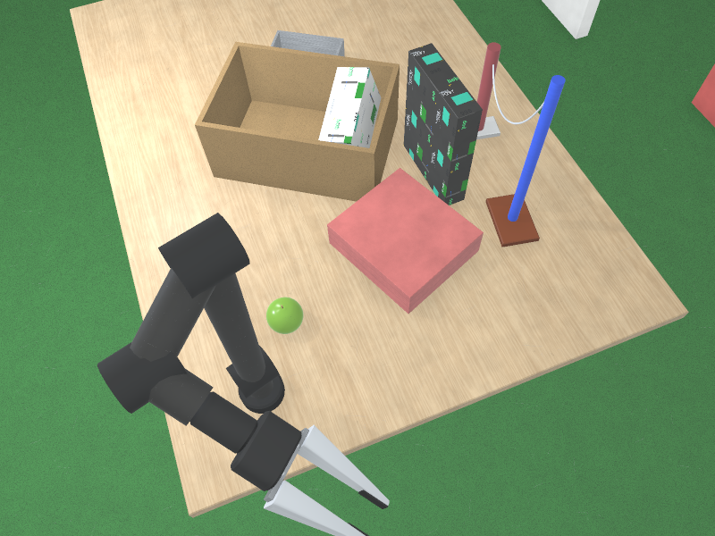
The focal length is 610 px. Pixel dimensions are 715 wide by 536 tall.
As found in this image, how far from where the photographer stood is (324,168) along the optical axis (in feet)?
4.19

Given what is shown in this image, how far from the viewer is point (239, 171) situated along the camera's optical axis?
1356mm

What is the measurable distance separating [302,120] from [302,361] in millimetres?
625

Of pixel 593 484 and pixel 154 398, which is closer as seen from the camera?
pixel 154 398

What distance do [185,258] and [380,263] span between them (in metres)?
0.64

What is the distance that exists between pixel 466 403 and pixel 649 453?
32.85 inches

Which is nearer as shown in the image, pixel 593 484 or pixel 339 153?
pixel 339 153

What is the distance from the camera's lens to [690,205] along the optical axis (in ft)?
6.75

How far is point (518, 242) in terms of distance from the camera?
1.27 m

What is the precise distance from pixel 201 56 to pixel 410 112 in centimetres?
64.7

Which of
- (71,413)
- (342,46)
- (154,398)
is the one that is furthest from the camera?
(71,413)

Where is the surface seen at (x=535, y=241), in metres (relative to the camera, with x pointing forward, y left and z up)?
(1.286, -0.378, 0.056)

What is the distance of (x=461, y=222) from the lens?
1.23 m

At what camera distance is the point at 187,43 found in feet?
5.37

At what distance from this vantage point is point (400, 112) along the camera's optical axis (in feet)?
4.88

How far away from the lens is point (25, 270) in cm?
200.4

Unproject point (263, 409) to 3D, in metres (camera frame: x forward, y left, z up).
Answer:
(1.093, 0.170, -0.255)

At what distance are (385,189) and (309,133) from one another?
0.968 feet

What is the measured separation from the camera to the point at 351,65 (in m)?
1.35

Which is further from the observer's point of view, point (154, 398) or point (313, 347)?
point (313, 347)

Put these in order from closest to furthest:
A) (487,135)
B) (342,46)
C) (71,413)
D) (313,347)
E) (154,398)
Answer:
(154,398)
(313,347)
(487,135)
(342,46)
(71,413)

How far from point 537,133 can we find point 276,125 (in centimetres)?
66.2

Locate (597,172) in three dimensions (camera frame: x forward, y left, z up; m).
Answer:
(2.139, -0.846, 0.336)
